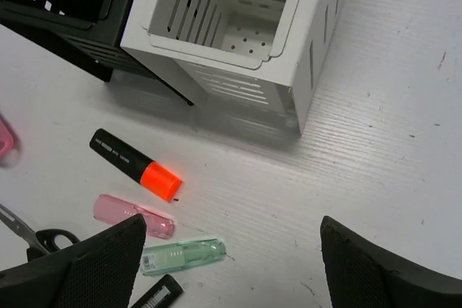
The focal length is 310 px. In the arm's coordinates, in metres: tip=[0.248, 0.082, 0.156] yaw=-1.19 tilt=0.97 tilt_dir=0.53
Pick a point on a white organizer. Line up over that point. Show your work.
White organizer: at (241, 40)
Where the gripper would land: (271, 215)
Gap right in the image ≈ -0.022 m
Gap up in the image ≈ 0.154 m
Image right, in the arm's axes = (cos(yaw), sin(yaw)) = (cos(-1.19), sin(-1.19)) = (0.372, -0.928)
Image up, in the arm's axes = (-sin(yaw), cos(yaw)) = (0.928, 0.372)
Move = gap right · image right + gap up · image up = -0.022 · (0.372, -0.928) + 0.154 · (0.928, 0.372) = (0.135, 0.078) m
Goal = tip + move = (0.248, 0.082) + (0.135, 0.078) = (0.383, 0.160) m
Distance to move = √(0.135² + 0.078²) = 0.156 m
Lined up before the move (within 0.02 m)? 0.156 ≥ 0.02, so no
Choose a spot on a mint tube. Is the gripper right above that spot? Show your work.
Mint tube: at (181, 256)
Where the gripper would land: (271, 215)
Gap right in the image ≈ -0.082 m
Gap up in the image ≈ -0.039 m
Image right, in the arm's axes = (cos(yaw), sin(yaw)) = (cos(-1.19), sin(-1.19)) = (0.372, -0.928)
Image up, in the arm's axes = (-sin(yaw), cos(yaw)) = (0.928, 0.372)
Move = gap right · image right + gap up · image up = -0.082 · (0.372, -0.928) + (-0.039) · (0.928, 0.372) = (-0.067, 0.062) m
Goal = tip + move = (0.248, 0.082) + (-0.067, 0.062) = (0.181, 0.144) m
Distance to move = √((-0.067)² + 0.062²) = 0.091 m
Lined up (within 0.02 m)? 0.091 ≥ 0.02, so no
